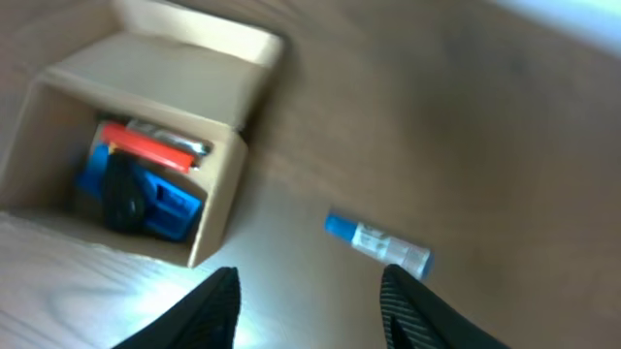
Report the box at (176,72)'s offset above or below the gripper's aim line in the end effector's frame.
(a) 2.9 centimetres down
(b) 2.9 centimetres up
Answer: b
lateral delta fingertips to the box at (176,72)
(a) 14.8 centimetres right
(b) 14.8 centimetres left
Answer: b
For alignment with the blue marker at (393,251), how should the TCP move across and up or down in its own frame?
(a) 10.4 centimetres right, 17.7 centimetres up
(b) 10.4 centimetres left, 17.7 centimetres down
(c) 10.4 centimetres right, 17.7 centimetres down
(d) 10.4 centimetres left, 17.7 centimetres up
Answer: c
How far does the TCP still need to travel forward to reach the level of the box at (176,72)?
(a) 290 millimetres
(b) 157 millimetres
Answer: a
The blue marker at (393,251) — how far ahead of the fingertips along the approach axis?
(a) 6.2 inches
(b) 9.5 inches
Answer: b
